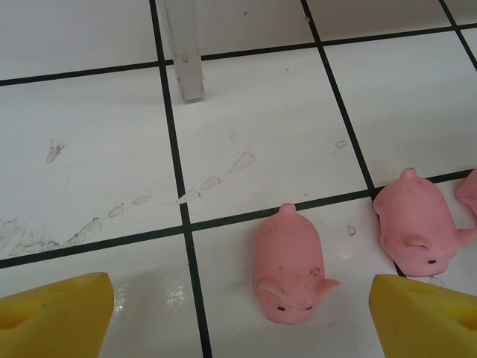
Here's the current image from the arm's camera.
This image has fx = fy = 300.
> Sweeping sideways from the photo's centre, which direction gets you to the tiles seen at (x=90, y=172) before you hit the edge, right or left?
left
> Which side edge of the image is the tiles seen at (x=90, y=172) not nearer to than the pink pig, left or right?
right
